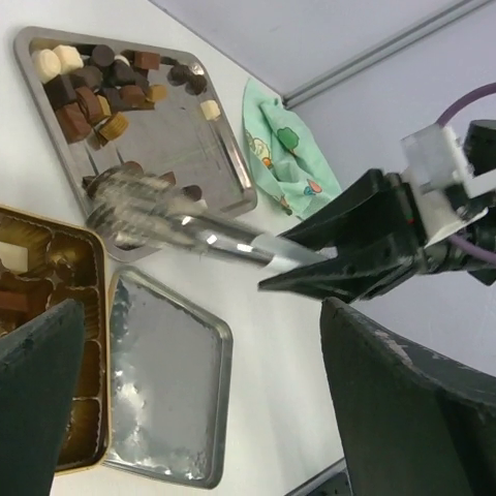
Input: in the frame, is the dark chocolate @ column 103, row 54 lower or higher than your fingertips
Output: Higher.
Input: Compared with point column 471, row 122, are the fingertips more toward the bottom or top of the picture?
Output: Bottom.
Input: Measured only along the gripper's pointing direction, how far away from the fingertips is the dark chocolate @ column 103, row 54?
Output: Approximately 415mm.
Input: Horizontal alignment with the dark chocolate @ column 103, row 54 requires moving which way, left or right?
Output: Left.
